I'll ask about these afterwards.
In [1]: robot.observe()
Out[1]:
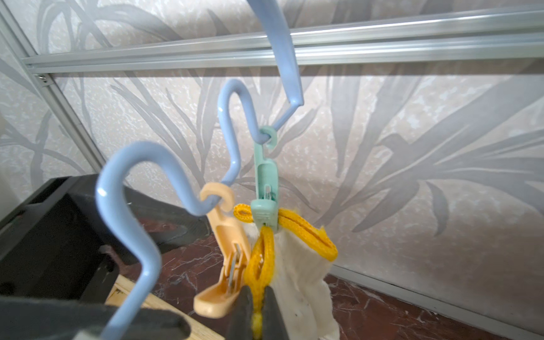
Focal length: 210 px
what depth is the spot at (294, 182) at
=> 15.4 inches.
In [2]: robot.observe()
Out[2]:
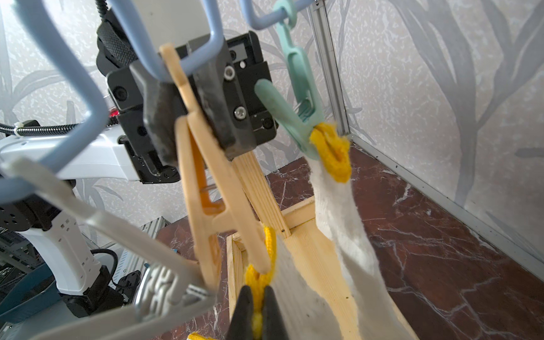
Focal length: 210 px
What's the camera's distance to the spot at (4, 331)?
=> 23.7 inches.
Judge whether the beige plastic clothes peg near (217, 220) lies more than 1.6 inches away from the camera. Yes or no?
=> Yes.
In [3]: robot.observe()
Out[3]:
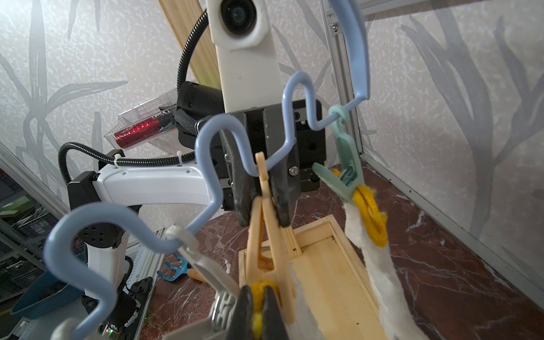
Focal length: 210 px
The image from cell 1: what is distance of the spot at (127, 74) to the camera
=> 15.4 inches.
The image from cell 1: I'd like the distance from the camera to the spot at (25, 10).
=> 15.4 inches.
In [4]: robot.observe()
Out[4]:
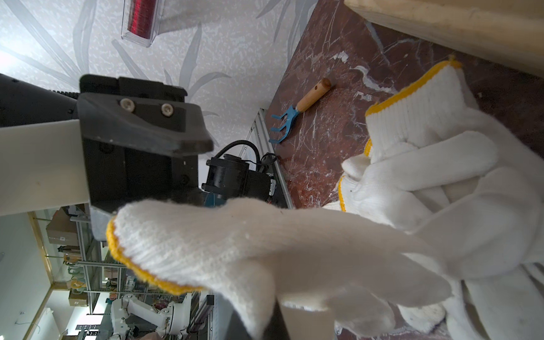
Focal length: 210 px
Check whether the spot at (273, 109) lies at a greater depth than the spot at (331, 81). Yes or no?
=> Yes.
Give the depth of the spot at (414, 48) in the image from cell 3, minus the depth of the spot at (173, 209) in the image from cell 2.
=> -14.6 inches.
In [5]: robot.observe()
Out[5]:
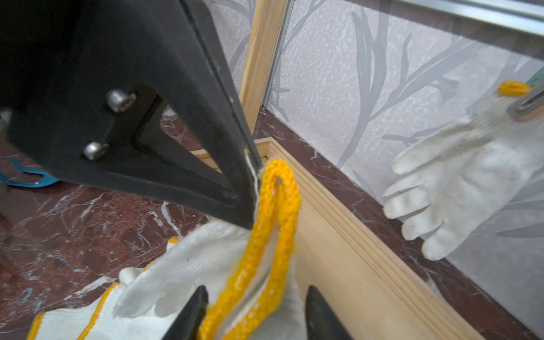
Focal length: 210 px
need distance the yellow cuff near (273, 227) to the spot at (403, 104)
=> 22.6 inches.
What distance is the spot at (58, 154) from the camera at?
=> 2.4 inches.
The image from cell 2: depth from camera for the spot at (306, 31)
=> 23.7 inches.
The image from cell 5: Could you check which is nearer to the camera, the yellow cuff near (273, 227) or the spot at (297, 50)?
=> The yellow cuff near (273, 227).
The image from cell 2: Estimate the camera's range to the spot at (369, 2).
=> 16.5 inches.
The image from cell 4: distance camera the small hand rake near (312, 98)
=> 16.0 inches.
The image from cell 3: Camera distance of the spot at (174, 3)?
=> 10.3 inches.
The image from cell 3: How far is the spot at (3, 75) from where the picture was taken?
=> 20.0 inches.
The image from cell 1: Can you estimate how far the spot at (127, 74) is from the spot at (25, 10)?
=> 10.0 inches.
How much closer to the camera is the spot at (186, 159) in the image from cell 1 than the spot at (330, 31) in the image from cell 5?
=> 5.7 inches.
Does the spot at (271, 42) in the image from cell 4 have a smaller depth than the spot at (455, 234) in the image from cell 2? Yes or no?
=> No.
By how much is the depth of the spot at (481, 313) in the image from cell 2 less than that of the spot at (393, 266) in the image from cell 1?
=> 4.5 inches.
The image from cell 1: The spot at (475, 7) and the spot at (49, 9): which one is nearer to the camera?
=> The spot at (475, 7).
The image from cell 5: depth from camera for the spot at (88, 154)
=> 2.4 inches.
